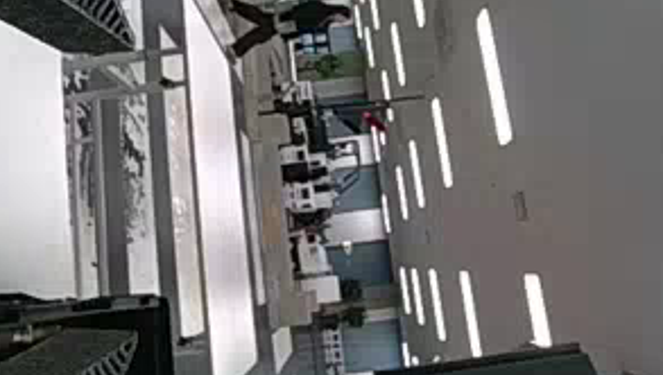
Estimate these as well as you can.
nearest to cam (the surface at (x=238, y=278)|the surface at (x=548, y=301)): surface at (x=238, y=278)
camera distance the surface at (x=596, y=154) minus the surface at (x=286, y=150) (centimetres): -625
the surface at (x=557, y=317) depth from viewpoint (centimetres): 386
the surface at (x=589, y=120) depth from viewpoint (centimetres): 315
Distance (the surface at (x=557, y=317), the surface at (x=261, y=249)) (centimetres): 411
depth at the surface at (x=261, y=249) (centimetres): 691
